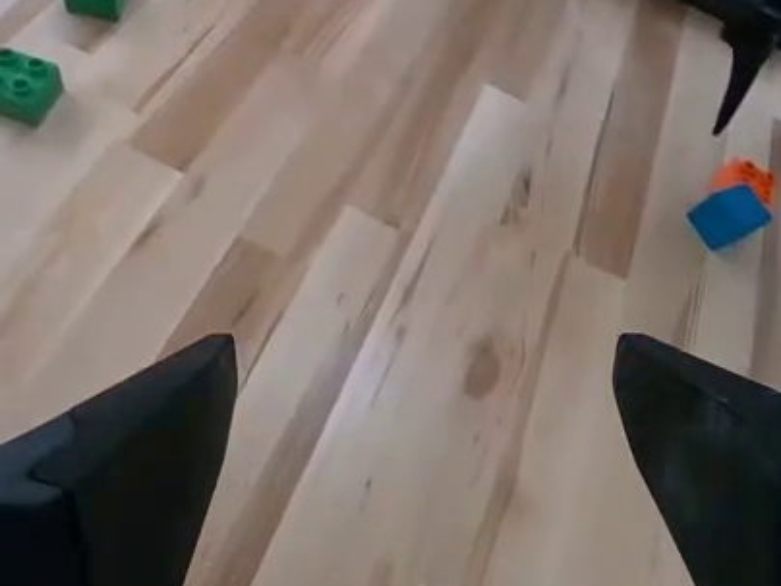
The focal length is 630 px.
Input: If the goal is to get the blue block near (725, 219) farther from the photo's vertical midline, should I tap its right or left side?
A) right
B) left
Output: B
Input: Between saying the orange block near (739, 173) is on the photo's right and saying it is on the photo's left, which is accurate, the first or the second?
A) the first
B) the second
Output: A
